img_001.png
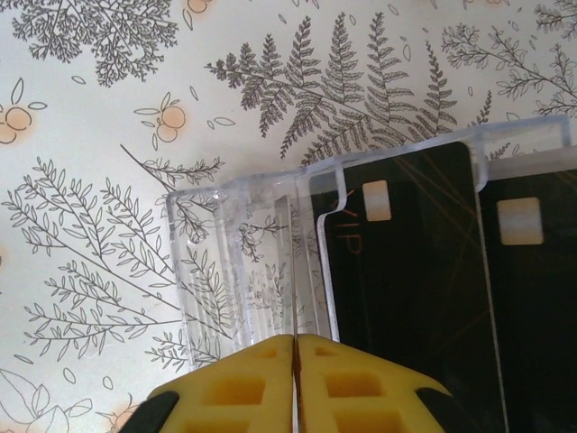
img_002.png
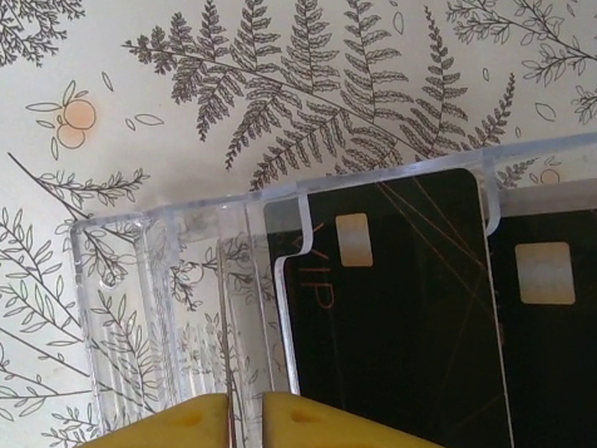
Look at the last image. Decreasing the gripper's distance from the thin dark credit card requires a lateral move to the right.
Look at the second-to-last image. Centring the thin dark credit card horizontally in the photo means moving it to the left.
